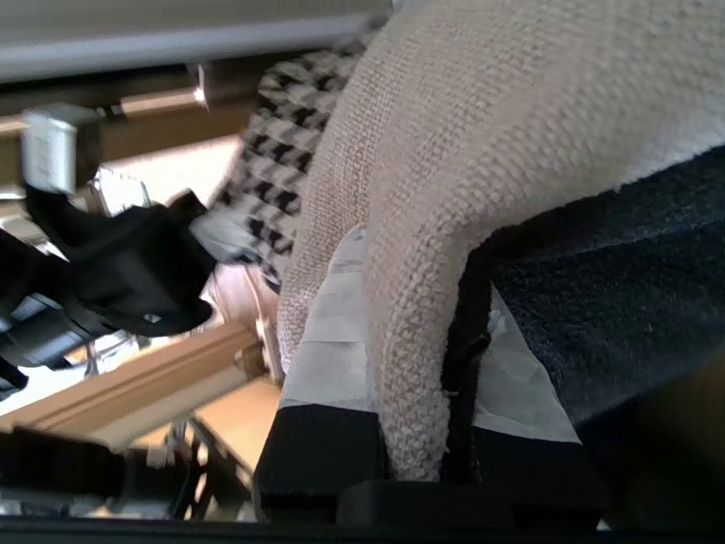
[INFO] the spot at pixel 110,230 observed depth: 28.8 centimeters
[INFO] measured depth of the spot at pixel 103,235: 28.6 centimeters
[INFO] camera-to-spot at pixel 90,252 distance: 28.3 centimeters
[INFO] direct distance the spot at pixel 103,235–the spot at pixel 90,252: 1.3 centimeters
